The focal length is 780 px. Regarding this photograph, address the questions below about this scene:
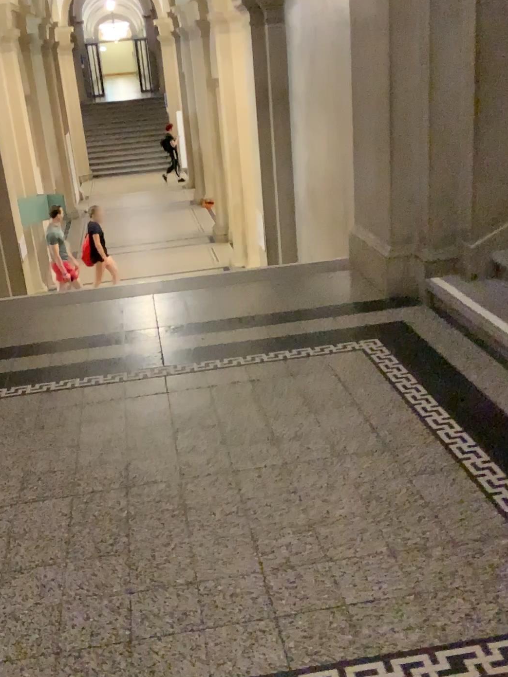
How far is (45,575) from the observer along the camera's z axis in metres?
2.41

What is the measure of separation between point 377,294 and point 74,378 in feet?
6.07

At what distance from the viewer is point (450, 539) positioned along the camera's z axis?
245cm

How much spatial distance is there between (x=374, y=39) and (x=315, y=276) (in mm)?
1422

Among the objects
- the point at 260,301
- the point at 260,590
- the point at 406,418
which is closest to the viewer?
the point at 260,590

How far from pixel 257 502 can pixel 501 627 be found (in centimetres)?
92

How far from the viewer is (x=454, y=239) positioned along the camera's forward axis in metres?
4.49

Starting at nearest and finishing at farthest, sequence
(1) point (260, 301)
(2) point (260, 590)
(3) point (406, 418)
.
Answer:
(2) point (260, 590)
(3) point (406, 418)
(1) point (260, 301)

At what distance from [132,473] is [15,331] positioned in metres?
1.99

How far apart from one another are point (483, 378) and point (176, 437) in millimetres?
1392

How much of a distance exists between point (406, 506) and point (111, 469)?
44.6 inches

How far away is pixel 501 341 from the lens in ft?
11.9

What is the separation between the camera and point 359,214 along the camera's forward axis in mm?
4807

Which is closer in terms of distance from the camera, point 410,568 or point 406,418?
point 410,568

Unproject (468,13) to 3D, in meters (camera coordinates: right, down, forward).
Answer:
(1.09, -1.65, 3.96)

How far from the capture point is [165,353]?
4.13 metres

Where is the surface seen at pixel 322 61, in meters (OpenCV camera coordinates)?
(0.44, -1.79, 4.98)

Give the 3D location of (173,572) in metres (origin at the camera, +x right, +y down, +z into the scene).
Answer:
(-0.25, 0.72, 2.39)

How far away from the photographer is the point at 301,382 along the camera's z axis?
12.0ft

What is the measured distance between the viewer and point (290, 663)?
2018 millimetres

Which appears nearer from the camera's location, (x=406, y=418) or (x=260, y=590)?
(x=260, y=590)

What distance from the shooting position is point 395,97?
4404mm
